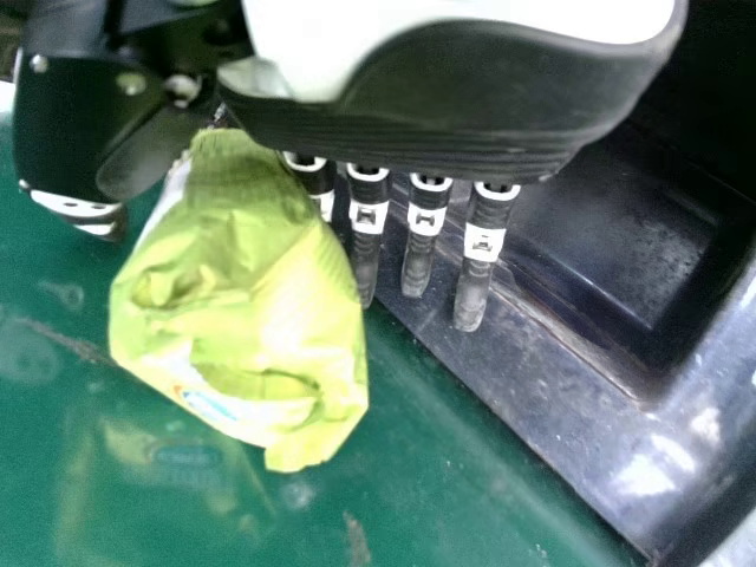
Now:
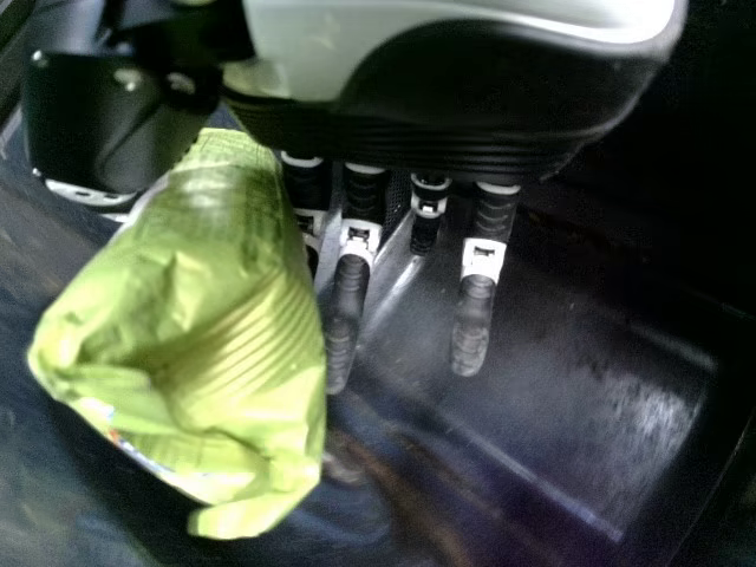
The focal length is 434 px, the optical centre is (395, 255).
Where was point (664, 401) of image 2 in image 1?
[682, 243]
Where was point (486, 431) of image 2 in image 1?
[564, 256]
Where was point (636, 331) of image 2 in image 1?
[666, 194]
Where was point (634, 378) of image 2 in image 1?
[663, 226]
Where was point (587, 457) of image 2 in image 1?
[631, 276]
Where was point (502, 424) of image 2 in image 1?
[575, 252]
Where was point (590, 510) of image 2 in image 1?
[631, 311]
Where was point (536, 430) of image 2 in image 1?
[598, 256]
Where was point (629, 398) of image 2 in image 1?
[659, 239]
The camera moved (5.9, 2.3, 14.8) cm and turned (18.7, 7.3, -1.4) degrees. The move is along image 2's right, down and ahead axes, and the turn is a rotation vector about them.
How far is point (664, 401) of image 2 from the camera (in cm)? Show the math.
Match in image 1: (682, 243)
Lens distortion: too large to triangulate
Estimated depth ≈ 24.5 cm
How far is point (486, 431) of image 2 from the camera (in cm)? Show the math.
Match in image 1: (564, 256)
Lens distortion: too large to triangulate
Estimated depth ≈ 29.6 cm
